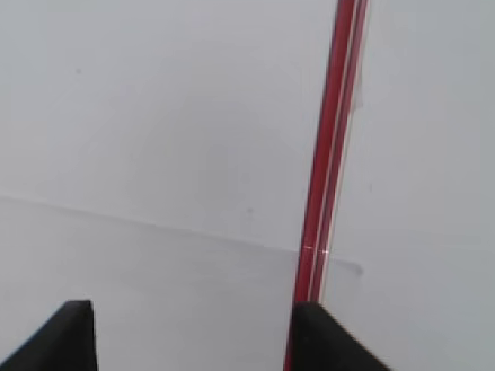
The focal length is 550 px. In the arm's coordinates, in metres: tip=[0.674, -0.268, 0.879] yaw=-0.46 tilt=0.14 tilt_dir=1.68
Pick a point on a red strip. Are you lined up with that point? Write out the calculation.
Red strip: pixel (345, 46)
Where the gripper would land: (212, 208)
Offset right in the picture ≈ 0.048 m
Offset up in the picture ≈ 0.063 m
Picture right, in the arm's axes = (cos(yaw), sin(yaw)) = (cos(-0.46), sin(-0.46)) = (0.896, -0.444)
Picture up, in the arm's axes = (-sin(yaw), cos(yaw)) = (0.444, 0.896)
Move = offset right · picture right + offset up · picture up = 0.048 · (0.896, -0.444) + 0.063 · (0.444, 0.896) = (0.071, 0.035) m
New position = tip + move = (0.674, -0.268) + (0.071, 0.035) = (0.745, -0.233) m
Length of the move = √(0.071² + 0.035²) = 0.079 m
Lined up (within 0.02 m)? 0.079 ≥ 0.02, so no
